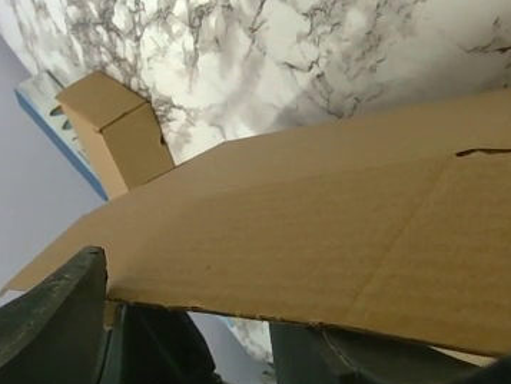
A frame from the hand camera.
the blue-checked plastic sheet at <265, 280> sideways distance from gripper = not visible
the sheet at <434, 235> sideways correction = right by 5.0 cm
